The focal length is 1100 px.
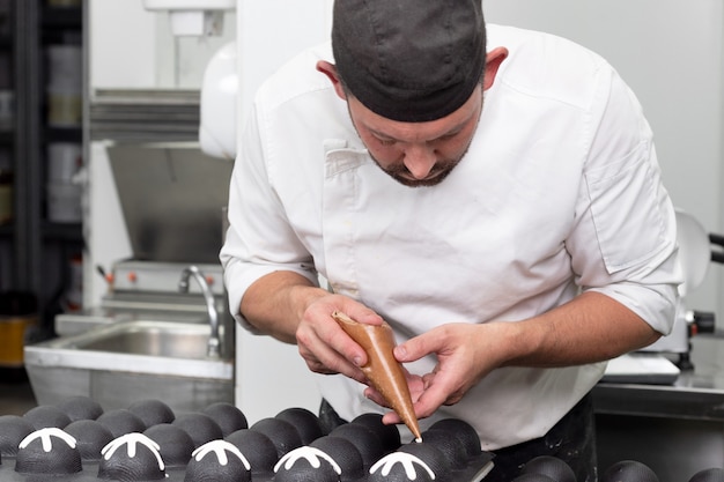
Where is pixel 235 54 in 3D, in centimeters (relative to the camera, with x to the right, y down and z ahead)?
(-32, -47, 278)

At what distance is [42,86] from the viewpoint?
5922 mm

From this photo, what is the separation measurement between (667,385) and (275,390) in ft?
3.02

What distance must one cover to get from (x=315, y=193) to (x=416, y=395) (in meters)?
0.43

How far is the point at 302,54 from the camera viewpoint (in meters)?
1.87

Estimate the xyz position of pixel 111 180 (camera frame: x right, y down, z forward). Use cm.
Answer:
(-107, -26, 470)

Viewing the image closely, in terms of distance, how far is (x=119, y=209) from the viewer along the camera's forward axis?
4.70 m

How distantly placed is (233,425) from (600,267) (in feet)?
2.08

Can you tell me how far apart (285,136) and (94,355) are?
1.43 meters

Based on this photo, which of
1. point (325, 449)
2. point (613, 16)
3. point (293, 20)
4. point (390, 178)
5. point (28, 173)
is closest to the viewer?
point (325, 449)

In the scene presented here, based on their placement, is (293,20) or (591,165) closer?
(591,165)

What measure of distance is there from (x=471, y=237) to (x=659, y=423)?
1145 mm

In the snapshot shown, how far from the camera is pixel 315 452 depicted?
1.43 metres

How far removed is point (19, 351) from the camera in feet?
19.1

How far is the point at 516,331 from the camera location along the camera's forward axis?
1609mm

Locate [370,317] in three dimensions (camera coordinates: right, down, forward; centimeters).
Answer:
(1, 11, 153)

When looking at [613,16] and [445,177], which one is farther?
[613,16]

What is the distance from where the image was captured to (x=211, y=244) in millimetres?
4332

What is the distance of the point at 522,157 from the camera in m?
1.70

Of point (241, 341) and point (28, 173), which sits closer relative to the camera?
point (241, 341)

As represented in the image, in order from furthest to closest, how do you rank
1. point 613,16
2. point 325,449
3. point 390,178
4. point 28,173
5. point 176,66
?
point 28,173
point 176,66
point 613,16
point 390,178
point 325,449

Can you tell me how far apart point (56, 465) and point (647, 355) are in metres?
1.62

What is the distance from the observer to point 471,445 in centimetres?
157
